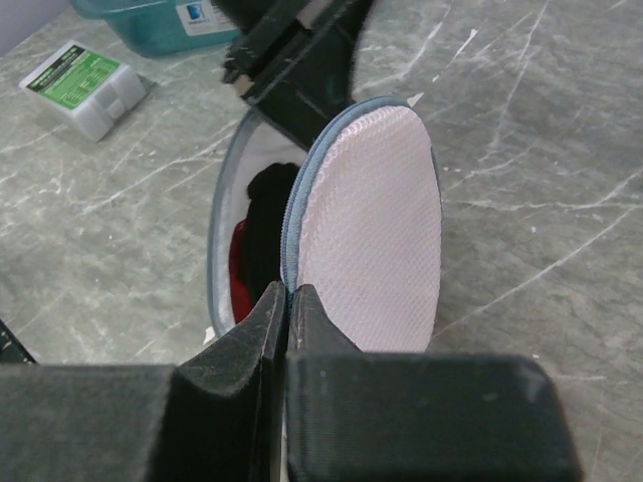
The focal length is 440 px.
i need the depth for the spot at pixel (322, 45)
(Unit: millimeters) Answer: ~230 mm
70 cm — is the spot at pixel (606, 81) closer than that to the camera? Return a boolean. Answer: true
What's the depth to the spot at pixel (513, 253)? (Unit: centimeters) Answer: ~36.3 cm
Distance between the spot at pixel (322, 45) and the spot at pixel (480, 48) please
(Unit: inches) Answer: ~12.5 in
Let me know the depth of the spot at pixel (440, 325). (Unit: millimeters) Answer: ~342 mm
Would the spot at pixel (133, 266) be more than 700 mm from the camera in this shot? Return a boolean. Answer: false
